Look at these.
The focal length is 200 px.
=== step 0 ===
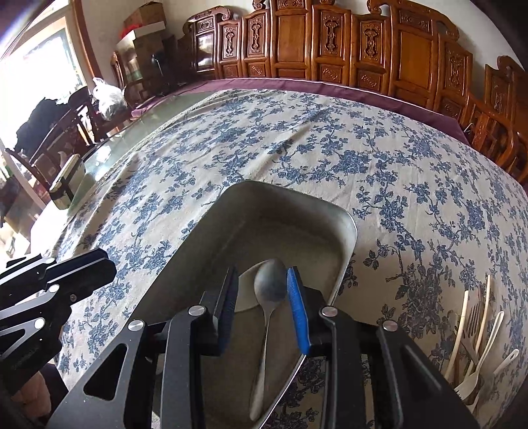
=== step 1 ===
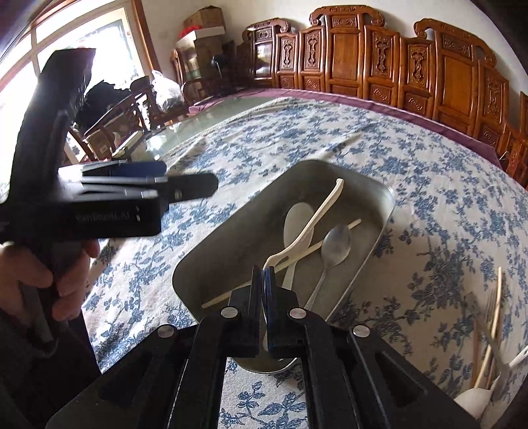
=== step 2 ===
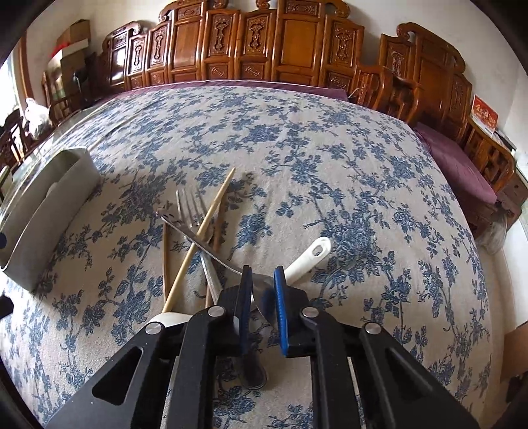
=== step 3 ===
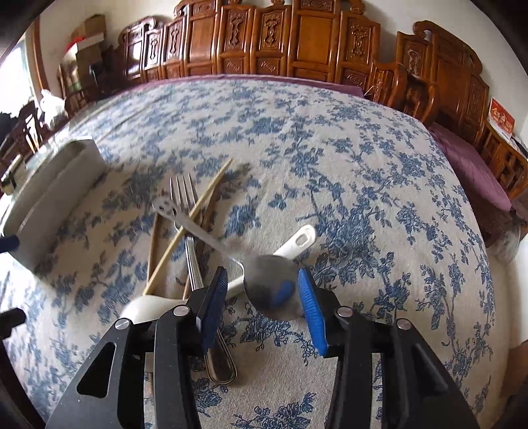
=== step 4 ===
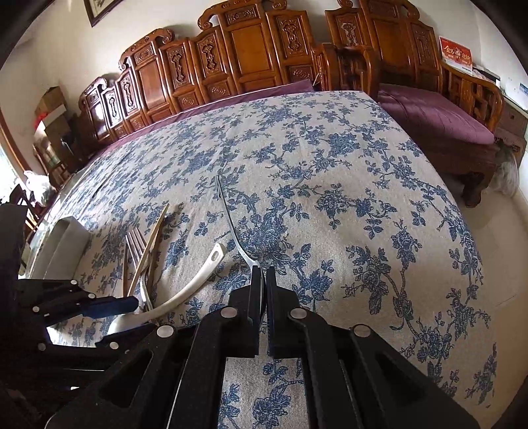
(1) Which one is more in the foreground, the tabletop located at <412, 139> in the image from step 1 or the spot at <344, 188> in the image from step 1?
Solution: spot at <344, 188> in the image from step 1
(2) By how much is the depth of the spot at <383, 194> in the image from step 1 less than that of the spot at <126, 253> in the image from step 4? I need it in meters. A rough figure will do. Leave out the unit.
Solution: 0.04
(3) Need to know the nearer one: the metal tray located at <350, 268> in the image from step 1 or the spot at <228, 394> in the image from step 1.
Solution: spot at <228, 394> in the image from step 1
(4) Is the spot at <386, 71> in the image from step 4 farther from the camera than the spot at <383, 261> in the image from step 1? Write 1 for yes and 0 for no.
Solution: 1
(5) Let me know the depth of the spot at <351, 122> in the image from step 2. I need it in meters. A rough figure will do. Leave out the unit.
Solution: 0.35
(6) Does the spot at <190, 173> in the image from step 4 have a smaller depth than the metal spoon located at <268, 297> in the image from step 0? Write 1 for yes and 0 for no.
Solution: 0
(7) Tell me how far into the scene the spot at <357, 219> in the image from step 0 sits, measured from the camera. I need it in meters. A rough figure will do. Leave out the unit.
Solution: 0.21
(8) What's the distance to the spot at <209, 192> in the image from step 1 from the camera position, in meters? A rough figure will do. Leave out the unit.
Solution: 0.14
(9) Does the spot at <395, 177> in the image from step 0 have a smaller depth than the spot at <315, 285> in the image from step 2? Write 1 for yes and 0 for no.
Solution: 0
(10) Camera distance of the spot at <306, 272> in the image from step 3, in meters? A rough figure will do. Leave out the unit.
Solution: 0.11
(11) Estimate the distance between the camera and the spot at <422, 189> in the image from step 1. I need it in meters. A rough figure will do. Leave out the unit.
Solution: 0.24
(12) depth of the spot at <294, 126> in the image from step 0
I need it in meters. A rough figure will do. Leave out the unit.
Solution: 0.35
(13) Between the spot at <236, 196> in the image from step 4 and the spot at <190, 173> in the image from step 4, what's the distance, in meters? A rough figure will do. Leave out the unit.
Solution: 0.12
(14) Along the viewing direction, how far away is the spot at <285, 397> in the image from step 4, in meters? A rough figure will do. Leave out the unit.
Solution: 0.10
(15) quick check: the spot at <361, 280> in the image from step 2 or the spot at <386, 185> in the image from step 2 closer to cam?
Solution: spot at <361, 280> in the image from step 2
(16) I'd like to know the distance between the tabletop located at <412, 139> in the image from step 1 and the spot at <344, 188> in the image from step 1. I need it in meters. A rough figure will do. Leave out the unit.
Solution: 0.31
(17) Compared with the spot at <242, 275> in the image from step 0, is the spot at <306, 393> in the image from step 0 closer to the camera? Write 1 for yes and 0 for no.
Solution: 1
